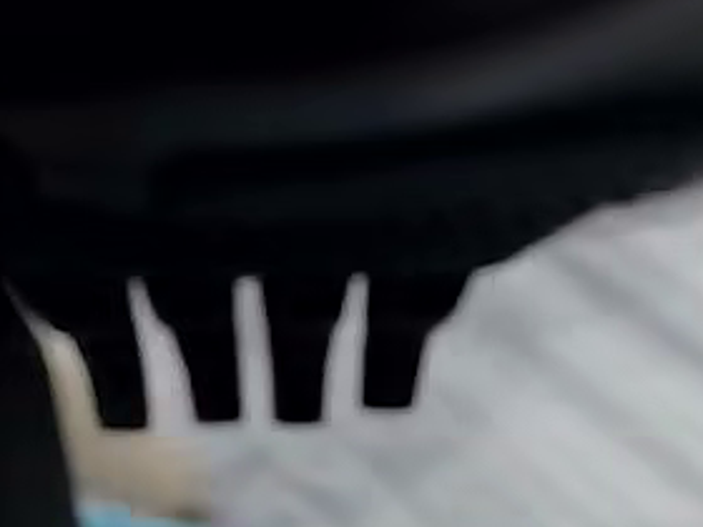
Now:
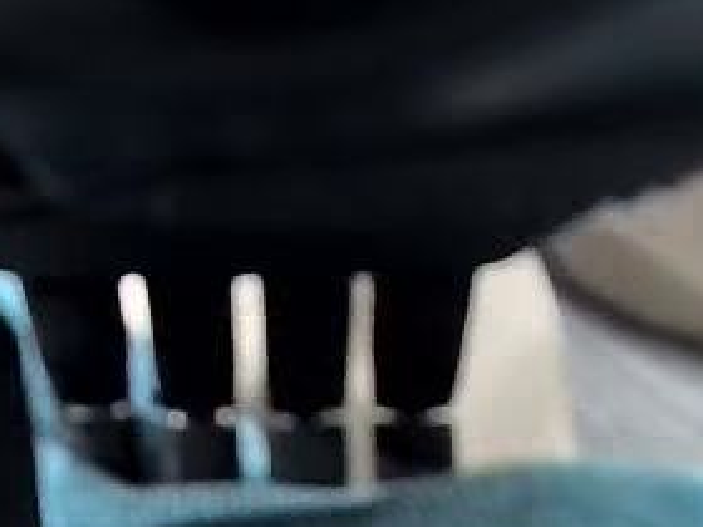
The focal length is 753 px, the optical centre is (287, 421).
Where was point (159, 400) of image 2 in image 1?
moved
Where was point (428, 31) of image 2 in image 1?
on the gripper
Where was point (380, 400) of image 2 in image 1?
moved
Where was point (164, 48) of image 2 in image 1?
on the gripper
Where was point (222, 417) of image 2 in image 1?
moved
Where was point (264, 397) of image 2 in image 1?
moved
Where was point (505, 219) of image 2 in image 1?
on the gripper
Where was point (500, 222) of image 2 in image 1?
on the gripper
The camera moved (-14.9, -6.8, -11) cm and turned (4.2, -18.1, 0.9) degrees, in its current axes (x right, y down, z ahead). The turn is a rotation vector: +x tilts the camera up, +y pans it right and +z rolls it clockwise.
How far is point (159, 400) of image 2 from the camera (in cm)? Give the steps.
Same point in image 1: it moved, so can't triangulate
Depth by eye ≈ 11.9 cm
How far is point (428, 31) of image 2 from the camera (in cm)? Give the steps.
Same point in image 1: it moves with the camera, so can't triangulate
Depth by eye ≈ 4.9 cm
